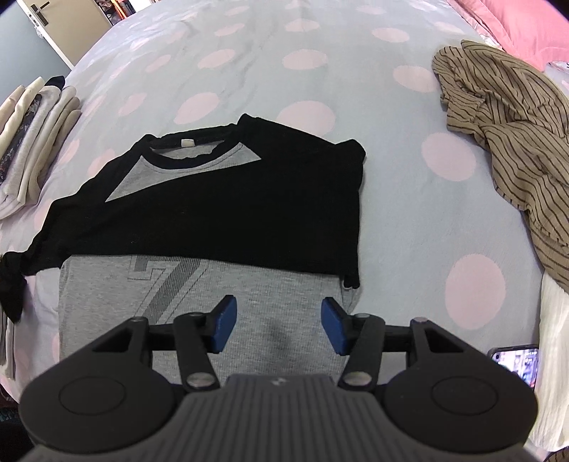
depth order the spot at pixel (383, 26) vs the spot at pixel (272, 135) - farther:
The spot at pixel (383, 26)
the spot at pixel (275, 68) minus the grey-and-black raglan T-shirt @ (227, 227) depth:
9.6cm
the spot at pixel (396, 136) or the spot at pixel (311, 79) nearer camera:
The spot at pixel (396, 136)
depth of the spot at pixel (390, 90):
29.4cm
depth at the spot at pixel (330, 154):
26.6cm
